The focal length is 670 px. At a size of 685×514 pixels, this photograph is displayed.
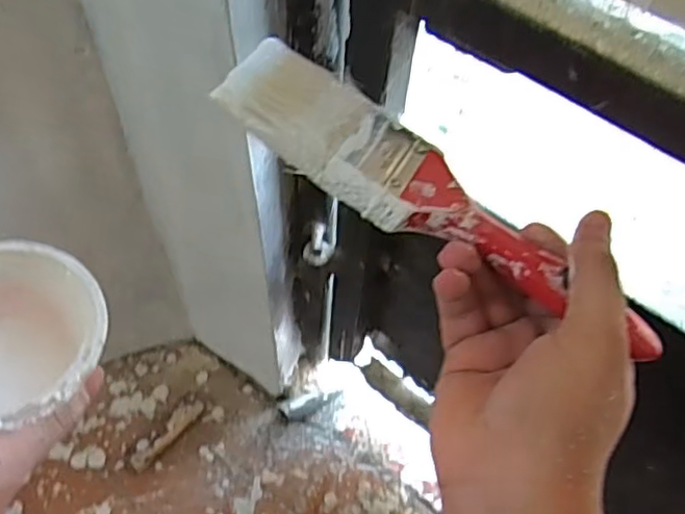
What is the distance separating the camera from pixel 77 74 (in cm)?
45.6

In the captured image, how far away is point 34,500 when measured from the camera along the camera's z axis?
734 mm

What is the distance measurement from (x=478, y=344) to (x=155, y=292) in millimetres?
502

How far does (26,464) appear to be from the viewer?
284mm

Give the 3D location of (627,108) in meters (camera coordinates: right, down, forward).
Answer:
(0.121, -0.063, 0.286)

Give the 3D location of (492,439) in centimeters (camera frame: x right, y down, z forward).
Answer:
(5.8, 7.0, 25.8)

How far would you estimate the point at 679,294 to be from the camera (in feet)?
1.23

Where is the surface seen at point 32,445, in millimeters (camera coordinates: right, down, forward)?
(-132, 80, 286)

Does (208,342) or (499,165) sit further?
(499,165)

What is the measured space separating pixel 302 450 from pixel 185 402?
149mm

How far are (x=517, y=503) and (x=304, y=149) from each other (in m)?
0.16

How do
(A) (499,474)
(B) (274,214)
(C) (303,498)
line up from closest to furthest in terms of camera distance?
1. (A) (499,474)
2. (B) (274,214)
3. (C) (303,498)

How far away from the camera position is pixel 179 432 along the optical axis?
779 millimetres

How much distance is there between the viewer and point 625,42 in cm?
28.7

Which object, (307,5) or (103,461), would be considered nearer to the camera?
(307,5)

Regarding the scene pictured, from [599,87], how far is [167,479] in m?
0.65

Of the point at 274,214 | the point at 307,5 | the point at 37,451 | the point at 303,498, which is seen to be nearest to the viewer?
the point at 37,451

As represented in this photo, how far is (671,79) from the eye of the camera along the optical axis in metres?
0.28

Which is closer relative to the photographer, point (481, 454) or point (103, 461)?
point (481, 454)

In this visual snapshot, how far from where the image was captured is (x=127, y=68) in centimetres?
44.3

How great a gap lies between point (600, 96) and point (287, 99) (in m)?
0.14

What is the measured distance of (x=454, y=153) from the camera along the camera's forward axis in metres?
1.24

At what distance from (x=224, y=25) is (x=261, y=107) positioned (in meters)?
0.09
